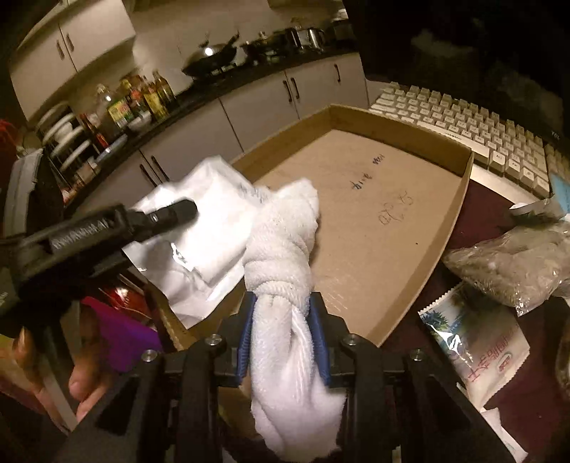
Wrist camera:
Query: What's the as-the-crow-flies distance from the towel at [281, 249] to pixel [145, 166] (m)?
Result: 0.810 m.
Query: At what distance from the camera does the towel at [281, 249] appear (m)?
Result: 0.123 m.
Query: How far is pixel [261, 368] from me, looking through this camera (m)?
Result: 0.077 m.
Query: Tell me how far into the scene pixel [350, 100] sits, measured from the camera. Use m.
Result: 1.205 m.
Query: Has pixel [367, 247] got more than 0.068 m of space between it and the camera? True or false?
Result: True.
